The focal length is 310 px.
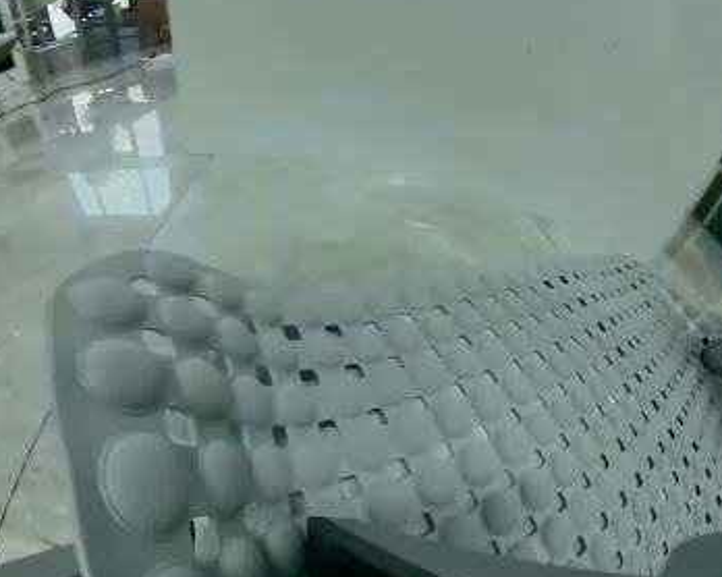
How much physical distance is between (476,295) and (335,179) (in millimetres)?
190

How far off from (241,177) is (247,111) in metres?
0.082

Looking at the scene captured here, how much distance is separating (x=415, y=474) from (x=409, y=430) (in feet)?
0.062

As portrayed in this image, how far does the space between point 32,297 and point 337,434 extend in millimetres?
230

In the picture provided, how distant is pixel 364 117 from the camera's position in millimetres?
342

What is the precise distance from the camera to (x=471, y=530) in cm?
11.4

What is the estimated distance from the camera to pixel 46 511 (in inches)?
2.58

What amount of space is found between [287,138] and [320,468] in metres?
0.348

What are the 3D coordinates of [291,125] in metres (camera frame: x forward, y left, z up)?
(0.341, 0.067, 0.183)

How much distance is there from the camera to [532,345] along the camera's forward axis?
0.223 m

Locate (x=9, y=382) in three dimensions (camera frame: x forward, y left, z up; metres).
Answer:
(0.099, 0.194, -0.042)

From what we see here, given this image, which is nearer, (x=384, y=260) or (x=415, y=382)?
(x=415, y=382)

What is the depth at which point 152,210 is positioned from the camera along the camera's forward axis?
244 millimetres

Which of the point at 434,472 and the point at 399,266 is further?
the point at 399,266

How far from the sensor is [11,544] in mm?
47

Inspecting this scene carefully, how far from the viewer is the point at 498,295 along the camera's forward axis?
0.254 meters

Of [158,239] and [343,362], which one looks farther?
[158,239]

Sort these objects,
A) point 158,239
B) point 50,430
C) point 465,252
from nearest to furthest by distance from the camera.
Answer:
point 50,430, point 158,239, point 465,252

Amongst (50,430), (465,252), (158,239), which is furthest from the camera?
(465,252)

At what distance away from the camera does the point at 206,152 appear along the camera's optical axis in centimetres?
34.7

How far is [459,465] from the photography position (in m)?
0.130

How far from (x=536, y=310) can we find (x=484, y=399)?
134 mm

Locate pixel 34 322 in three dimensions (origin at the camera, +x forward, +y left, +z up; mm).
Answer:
(132, 206, -9)
